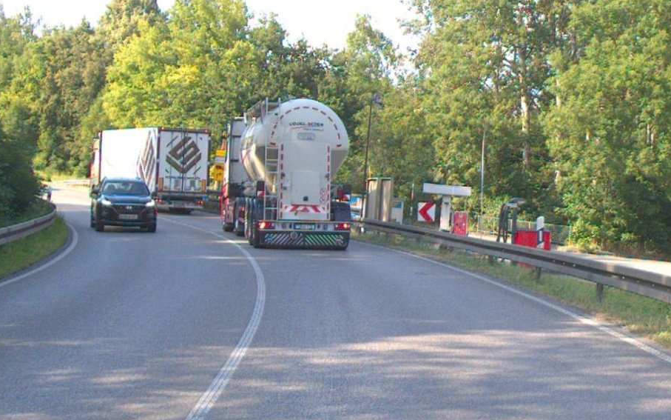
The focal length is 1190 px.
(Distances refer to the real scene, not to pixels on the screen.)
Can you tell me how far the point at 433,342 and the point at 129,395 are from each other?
4184 mm

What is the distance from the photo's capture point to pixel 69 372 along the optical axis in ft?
34.4

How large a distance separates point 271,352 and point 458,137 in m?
57.1

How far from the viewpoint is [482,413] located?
8.51m

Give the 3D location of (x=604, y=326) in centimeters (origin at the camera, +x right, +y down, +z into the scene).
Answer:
(326, 135, 1428)

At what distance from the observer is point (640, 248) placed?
62406 millimetres

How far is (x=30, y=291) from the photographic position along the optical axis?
18830 mm

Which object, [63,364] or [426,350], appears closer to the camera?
[63,364]

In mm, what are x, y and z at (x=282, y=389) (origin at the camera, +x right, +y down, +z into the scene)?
(-409, 1355, 9595)

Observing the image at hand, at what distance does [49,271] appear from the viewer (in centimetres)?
2317

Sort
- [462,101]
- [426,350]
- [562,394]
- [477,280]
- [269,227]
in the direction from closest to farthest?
[562,394] < [426,350] < [477,280] < [269,227] < [462,101]

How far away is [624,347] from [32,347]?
5.97 meters

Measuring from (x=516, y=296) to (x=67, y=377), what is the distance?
938 centimetres

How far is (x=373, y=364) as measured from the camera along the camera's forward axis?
10965 mm

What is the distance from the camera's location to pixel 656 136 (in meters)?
59.2

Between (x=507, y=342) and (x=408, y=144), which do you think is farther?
(x=408, y=144)

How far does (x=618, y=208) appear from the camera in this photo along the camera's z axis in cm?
5985

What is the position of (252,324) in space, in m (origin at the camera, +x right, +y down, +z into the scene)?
(-0.97, 1.28, 14.35)

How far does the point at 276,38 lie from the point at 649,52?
90.9ft

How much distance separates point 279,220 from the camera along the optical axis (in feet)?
102

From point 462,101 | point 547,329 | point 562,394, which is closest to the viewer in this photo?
point 562,394

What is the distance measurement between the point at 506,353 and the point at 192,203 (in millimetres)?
48133

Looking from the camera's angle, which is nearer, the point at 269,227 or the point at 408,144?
the point at 269,227
